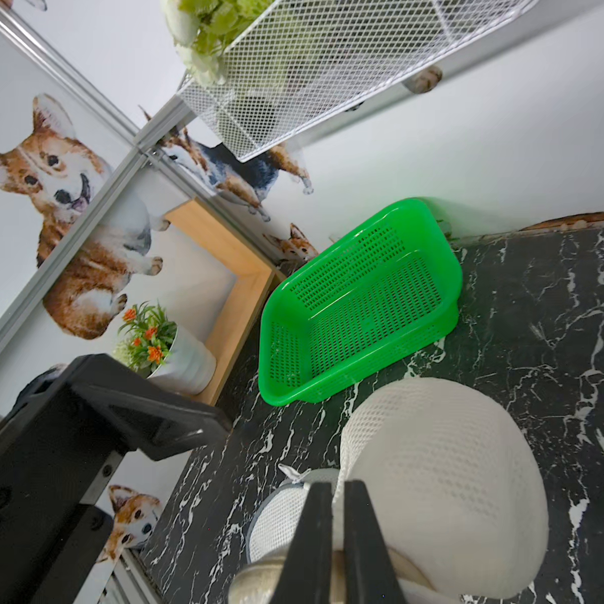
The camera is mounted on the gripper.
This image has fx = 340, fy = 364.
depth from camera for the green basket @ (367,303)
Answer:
0.670 metres
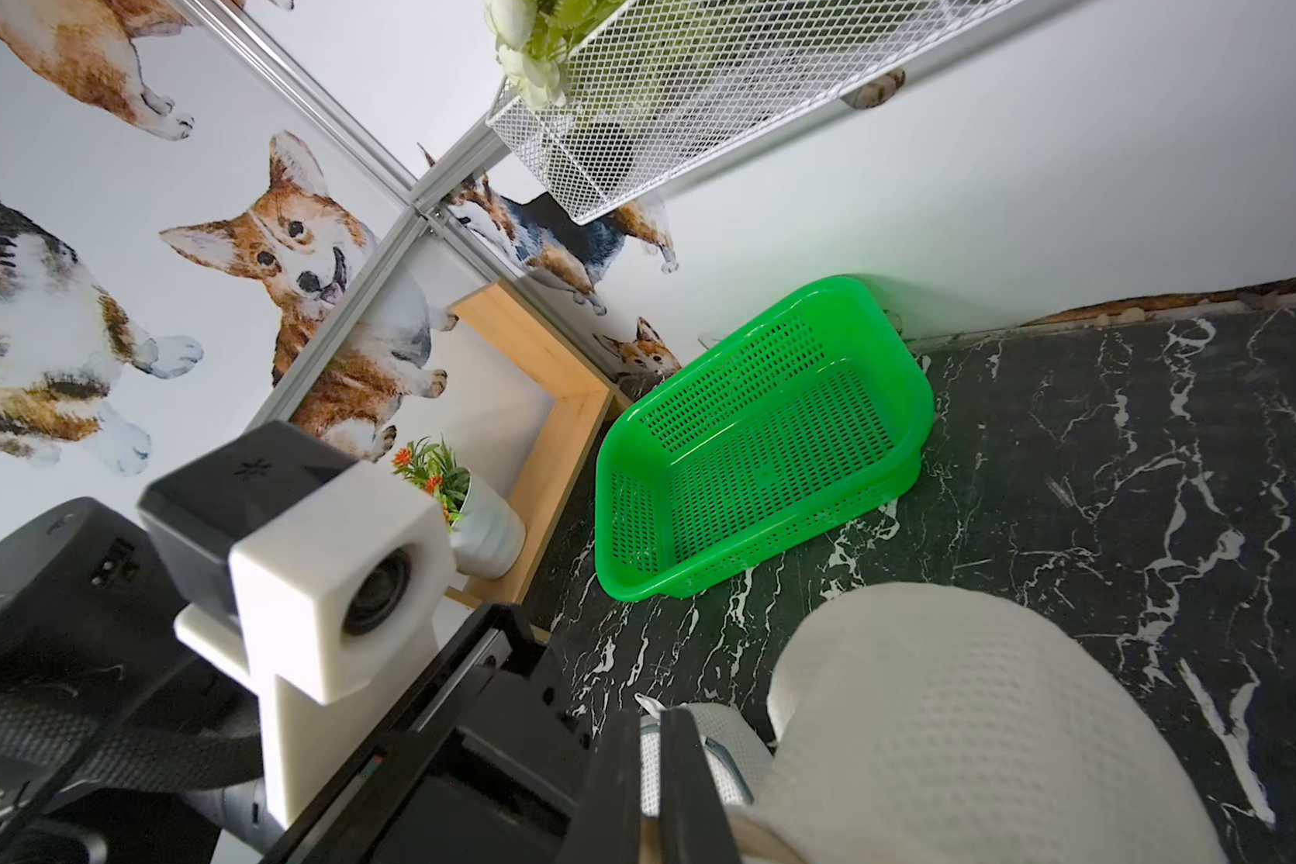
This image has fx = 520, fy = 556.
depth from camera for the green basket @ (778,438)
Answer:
0.643 metres
